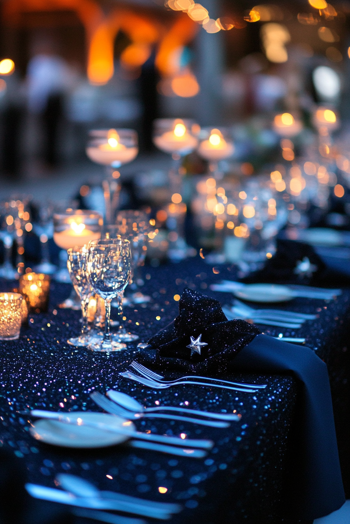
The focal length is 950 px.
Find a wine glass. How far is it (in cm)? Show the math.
Location: (108, 281)
Edges: (106, 351), (109, 241)
Span in pixels = √((109 − 106)² + (351 − 241)²) = 110 px
Real span ≈ 16.3 cm
Depth = focal length × real span / span in pixels = 950 × 16.3 / 110 = 140.8 cm
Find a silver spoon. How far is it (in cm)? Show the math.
Location: (141, 409)
Edges: (107, 395), (238, 420)
Span in pixels = √((238 − 107)² + (420 − 395)²) = 133 px
Real span ≈ 17.1 cm
Depth = focal length × real span / span in pixels = 950 × 17.1 / 133 = 122.1 cm
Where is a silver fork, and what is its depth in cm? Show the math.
Location: (178, 382)
Edges: (119, 374), (265, 386)
Span in pixels = √((265 − 119)² + (386 − 374)²) = 146 px
Real span ≈ 20.0 cm
Depth = focal length × real span / span in pixels = 950 × 20.0 / 146 = 130.1 cm
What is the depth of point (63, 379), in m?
1.30
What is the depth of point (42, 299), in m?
1.68
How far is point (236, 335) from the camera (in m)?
1.35
